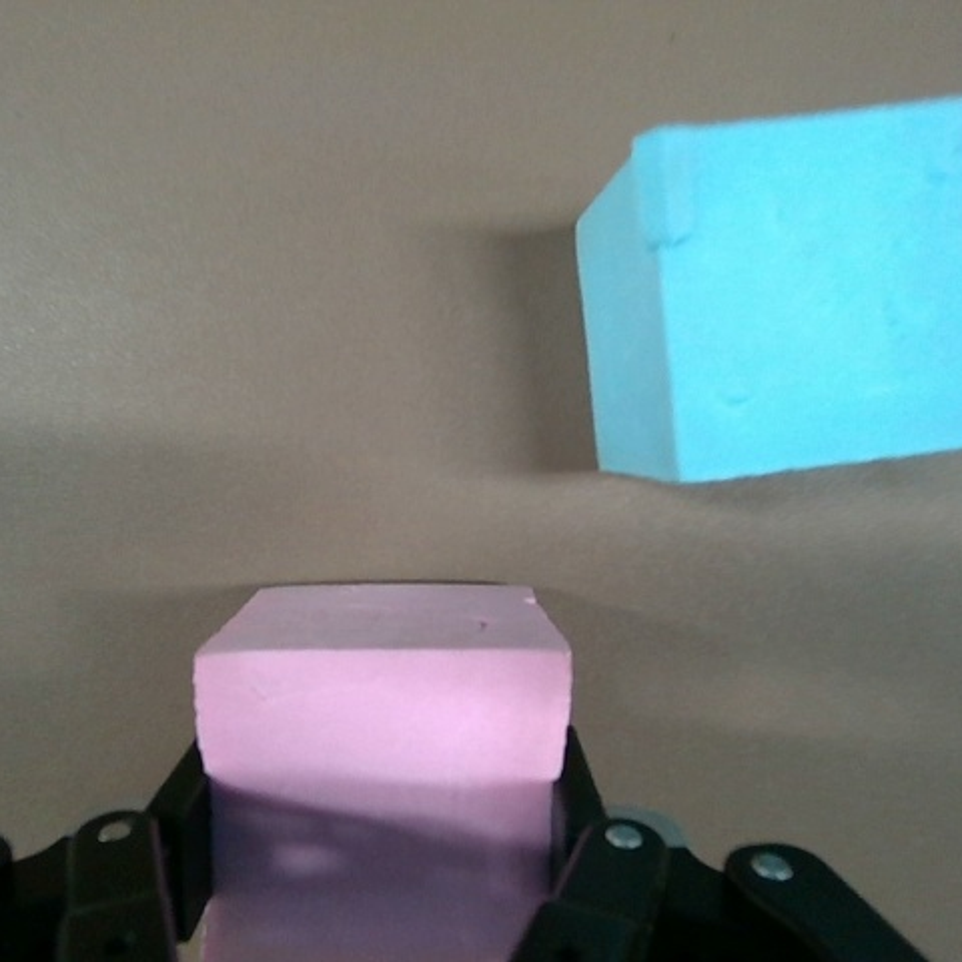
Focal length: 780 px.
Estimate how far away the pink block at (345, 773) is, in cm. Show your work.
True span: about 5.7 cm
Endpoints: (209, 773), (558, 773)
Span in pixels = 558 - 209 = 349 px
Depth = focal length * true span / span in pixels = 780 * 5.7 / 349 = 12.7 cm
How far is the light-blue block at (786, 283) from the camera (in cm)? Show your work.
True span: about 5.9 cm
Endpoints: (770, 120), (805, 465)
Span in pixels = sqrt((805 - 770)^2 + (465 - 120)^2) = 347 px
Depth = focal length * true span / span in pixels = 780 * 5.9 / 347 = 13.3 cm
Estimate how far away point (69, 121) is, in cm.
18.5
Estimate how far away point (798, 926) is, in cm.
9.3
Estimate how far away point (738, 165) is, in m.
0.130
